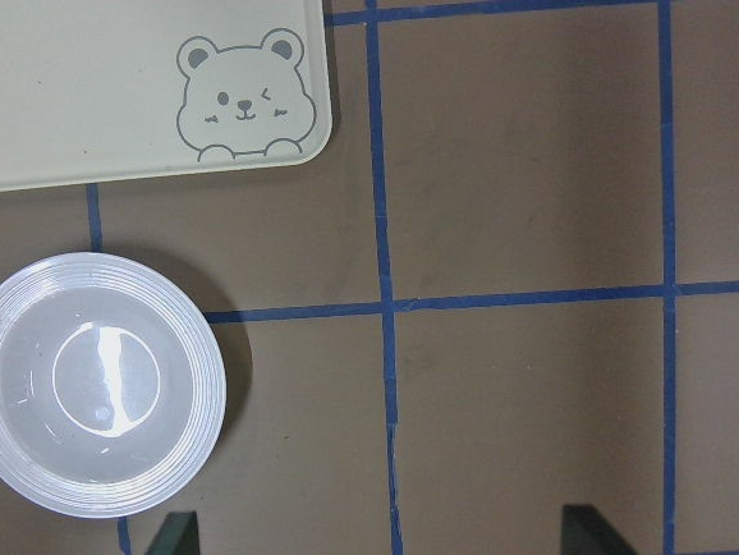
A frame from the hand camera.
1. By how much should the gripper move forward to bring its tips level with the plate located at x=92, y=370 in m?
About 0.354 metres
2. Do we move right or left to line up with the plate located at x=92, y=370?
Left
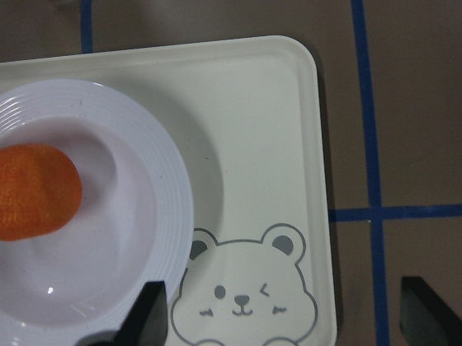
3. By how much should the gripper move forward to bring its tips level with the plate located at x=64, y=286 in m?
About 0.146 metres
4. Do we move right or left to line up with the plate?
Left
